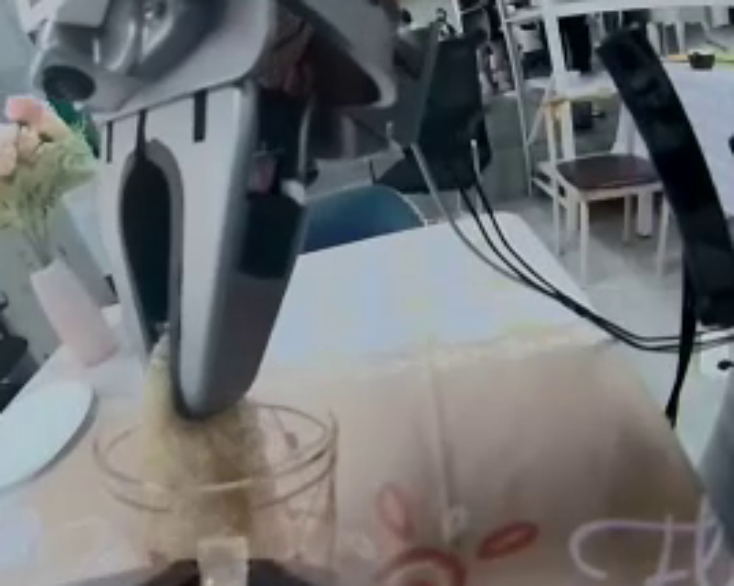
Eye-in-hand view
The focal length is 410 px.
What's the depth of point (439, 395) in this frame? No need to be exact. Looks like 26 cm.
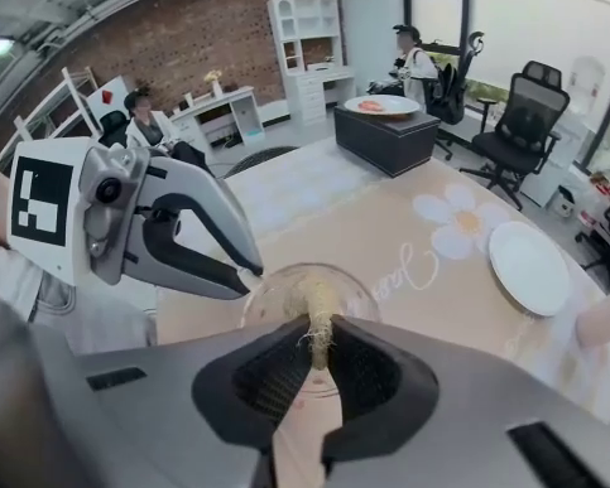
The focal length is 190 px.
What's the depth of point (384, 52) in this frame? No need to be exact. Looks like 168 cm.
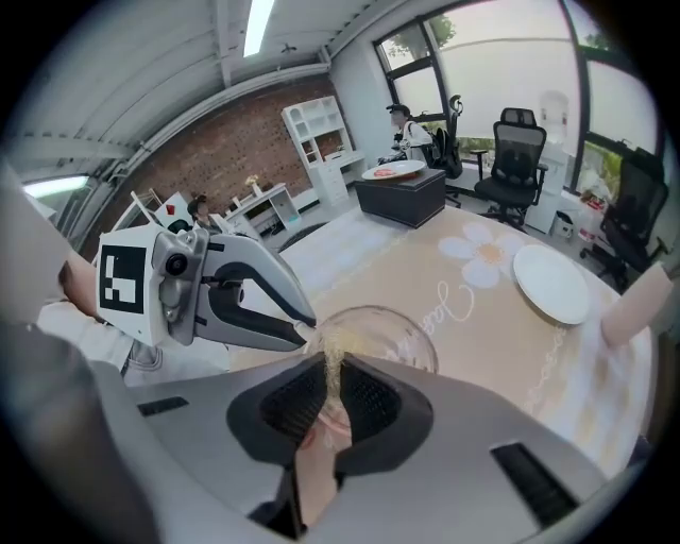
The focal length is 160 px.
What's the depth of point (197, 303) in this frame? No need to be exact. Looks like 10 cm.
